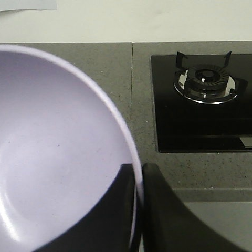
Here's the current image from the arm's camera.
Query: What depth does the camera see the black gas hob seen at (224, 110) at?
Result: 0.628 m
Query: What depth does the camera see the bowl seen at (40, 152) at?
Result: 0.175 m
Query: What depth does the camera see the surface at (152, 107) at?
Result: 0.650 m
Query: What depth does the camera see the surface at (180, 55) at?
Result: 0.718 m
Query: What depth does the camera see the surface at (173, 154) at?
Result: 0.536 m
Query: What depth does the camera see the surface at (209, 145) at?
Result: 0.547 m
